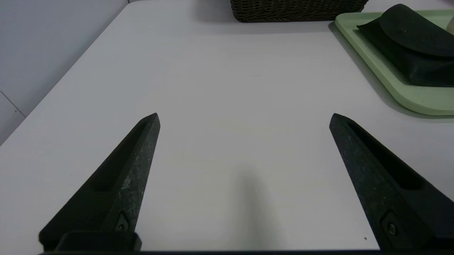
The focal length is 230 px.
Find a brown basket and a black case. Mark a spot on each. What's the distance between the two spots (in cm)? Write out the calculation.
Brown basket: pixel (253, 11), depth ≈ 40.8 cm
Black case: pixel (415, 43), depth ≈ 28.5 cm
Gap across the image ≈ 21.5 cm
Depth gap = 40.8 - 28.5 = 12.3 cm
Total distance = √(gap across the image² + depth gap²) = √(21.5² + 12.3²) = 24.8 cm
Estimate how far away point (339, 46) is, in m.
0.354
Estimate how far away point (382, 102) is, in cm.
26.3
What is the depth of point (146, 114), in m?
0.265
